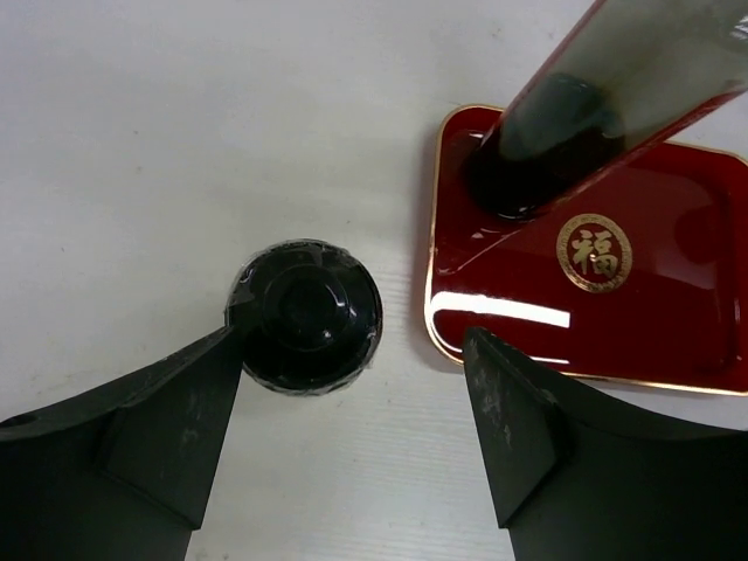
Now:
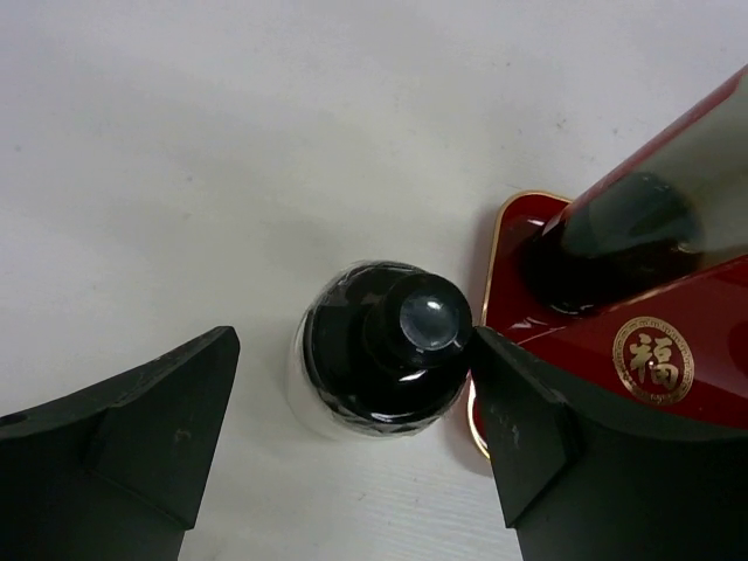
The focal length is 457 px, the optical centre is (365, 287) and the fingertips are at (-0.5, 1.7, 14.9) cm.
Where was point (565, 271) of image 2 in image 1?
[504, 179]
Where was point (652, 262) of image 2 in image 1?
[582, 154]
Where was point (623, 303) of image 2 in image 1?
[561, 200]
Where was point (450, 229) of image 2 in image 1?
[395, 153]
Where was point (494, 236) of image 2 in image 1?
[437, 155]
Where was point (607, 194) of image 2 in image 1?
[529, 99]
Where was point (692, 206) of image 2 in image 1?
[609, 94]
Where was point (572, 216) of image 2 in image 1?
[503, 125]
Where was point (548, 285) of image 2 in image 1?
[492, 195]
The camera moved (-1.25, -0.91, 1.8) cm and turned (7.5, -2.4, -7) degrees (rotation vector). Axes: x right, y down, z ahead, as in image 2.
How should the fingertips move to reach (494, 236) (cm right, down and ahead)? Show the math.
Match in image 1: (437, 155)
Lens distortion: small
Without the rotation = (437, 155) rotated by (-7.5, 2.4, 7) degrees = (466, 227)
Disparity in x = 466 - 494 = -28 px
Pixels from centre = 466 - 365 = 101 px
Depth = (focal length * move right - pixels from centre * move ahead) / disparity = (457 * (-1.25) - 101 * 1.8) / (-28) = (-571.25 - 181.8) / (-28) = -753.05 / (-28) = 26.9 cm
Right of the camera = (x - centre x) * depth / focal length = (494 - 365) * 26.9 / 457 = 7.6 cm
Down from the camera = (y - centre y) * depth / focal length = (236 - 287) * 26.9 / 457 = -3.0 cm
Offset = (right, down, depth) - fingertips = (7.6, -3.0, 26.9) - (-0.5, 1.7, 14.9) = (8.1, -4.7, 12.0) cm
Would the fingertips close on that exact spot? no
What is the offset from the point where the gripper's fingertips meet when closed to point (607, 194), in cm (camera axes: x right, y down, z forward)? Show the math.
Match in image 1: (529, 99)
Lens distortion: small
Without the rotation = (529, 99) rotated by (-7.5, 2.4, 7) degrees = (561, 185)
Disparity in x = 561 - 607 = -46 px
Pixels from centre = 561 - 365 = 196 px
Depth = (focal length * move right - pixels from centre * move ahead) / disparity = (457 * (-1.25) - 196 * 1.8) / (-46) = (-571.25 - 352.8) / (-46) = -924.05 / (-46) = 20.1 cm
Right of the camera = (x - centre x) * depth / focal length = (607 - 365) * 20.1 / 457 = 10.6 cm
Down from the camera = (y - centre y) * depth / focal length = (194 - 287) * 20.1 / 457 = -4.1 cm
Offset = (right, down, depth) - fingertips = (10.6, -4.1, 20.1) - (-0.5, 1.7, 14.9) = (11.1, -5.8, 5.2) cm
Would the fingertips close on that exact spot? no
